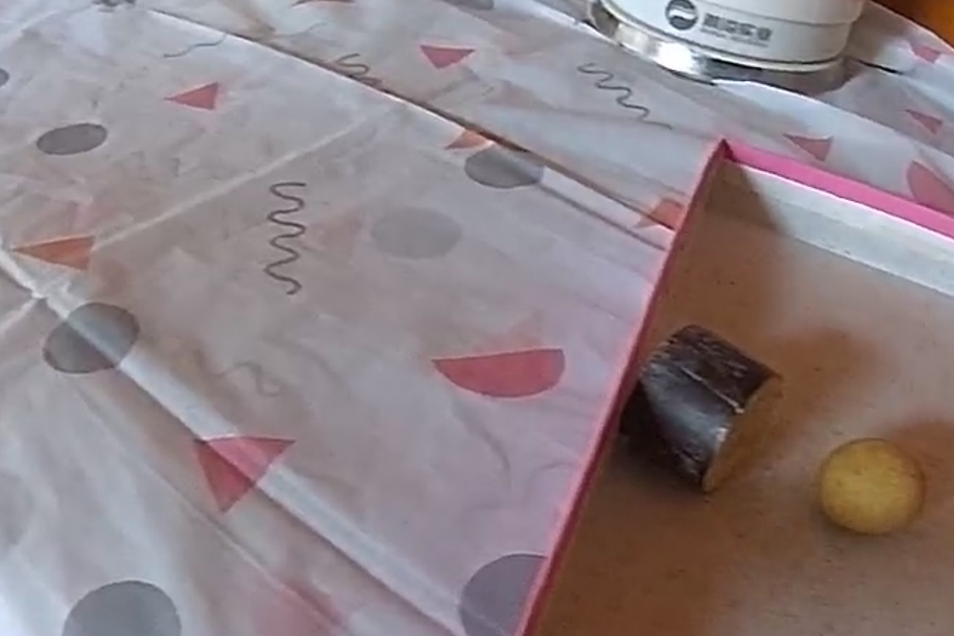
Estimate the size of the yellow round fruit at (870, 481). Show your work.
Actual size ≈ 2.5 cm
Endpoints: (865, 534), (875, 438)
Apparent size = √((875 − 865)² + (534 − 438)²) = 97 px
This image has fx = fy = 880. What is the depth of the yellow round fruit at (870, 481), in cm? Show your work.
Distance = focal length × actual size / apparent size = 880 × 2.5 / 97 = 22.7 cm
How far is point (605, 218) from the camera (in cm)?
31.9
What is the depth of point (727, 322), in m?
0.280
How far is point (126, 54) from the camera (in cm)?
38.1
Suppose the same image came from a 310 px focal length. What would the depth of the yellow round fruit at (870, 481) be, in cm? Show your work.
Distance = focal length × actual size / apparent size = 310 × 2.5 / 97 = 8.0 cm
